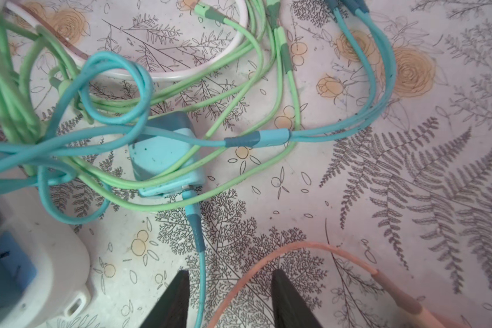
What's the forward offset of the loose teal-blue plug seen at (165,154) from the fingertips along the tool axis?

~5.1 cm

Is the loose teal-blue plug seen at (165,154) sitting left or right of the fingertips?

Left

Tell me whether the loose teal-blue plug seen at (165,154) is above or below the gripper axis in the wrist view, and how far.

Up by 4.2 cm

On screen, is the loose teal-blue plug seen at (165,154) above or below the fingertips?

Above

